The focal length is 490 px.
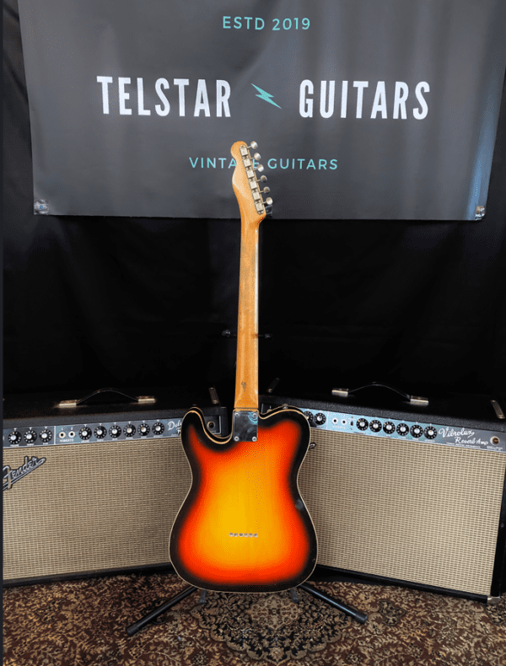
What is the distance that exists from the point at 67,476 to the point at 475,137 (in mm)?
1698

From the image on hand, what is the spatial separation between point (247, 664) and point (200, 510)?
0.42 metres

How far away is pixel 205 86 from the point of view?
1628mm

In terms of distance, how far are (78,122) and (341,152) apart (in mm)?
886

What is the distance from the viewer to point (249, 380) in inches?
54.4

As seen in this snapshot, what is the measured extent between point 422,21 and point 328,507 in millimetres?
1584

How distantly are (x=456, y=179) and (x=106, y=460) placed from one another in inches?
57.6

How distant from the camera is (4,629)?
55.4 inches

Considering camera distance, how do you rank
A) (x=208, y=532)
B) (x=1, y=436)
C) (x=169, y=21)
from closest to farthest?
(x=1, y=436) < (x=208, y=532) < (x=169, y=21)

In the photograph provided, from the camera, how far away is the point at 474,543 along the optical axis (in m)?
1.46

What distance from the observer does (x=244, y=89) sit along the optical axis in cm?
163

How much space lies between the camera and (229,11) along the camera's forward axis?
5.21 feet

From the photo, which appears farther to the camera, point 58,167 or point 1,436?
point 58,167

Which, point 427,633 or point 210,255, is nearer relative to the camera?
point 427,633

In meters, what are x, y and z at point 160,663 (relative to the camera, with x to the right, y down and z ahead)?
(-0.24, 0.88, 1.30)

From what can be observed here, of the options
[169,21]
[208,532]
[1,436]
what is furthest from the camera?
[169,21]

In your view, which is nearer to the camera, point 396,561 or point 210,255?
point 396,561

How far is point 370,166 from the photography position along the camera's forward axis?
1679mm

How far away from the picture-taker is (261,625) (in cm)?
143

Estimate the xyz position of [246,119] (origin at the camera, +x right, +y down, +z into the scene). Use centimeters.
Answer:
(-2, -72, 165)

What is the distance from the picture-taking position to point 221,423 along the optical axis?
1.54 m

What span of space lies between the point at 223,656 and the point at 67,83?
1.78 meters

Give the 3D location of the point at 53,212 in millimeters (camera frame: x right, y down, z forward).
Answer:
(-678, -408, 1672)
